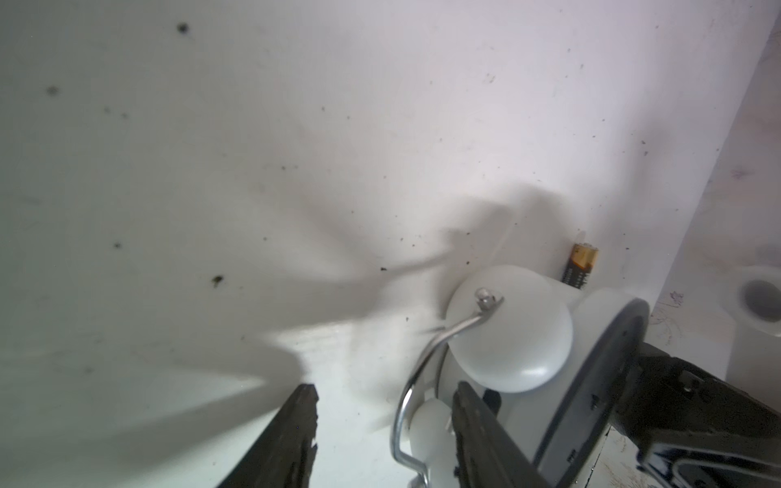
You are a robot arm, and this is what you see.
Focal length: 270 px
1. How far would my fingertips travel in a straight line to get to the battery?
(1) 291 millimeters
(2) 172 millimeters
(2)
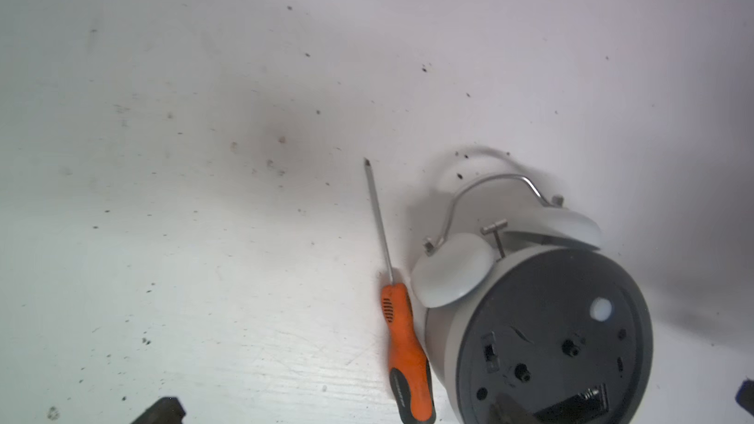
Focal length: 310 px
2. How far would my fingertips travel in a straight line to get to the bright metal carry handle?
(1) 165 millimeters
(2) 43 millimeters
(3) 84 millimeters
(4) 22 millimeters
(1)
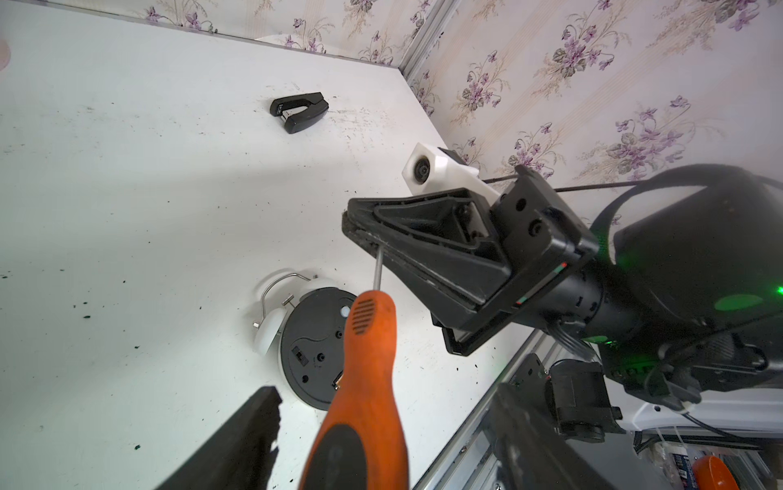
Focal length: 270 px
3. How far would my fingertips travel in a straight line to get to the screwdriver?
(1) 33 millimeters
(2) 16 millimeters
(1)
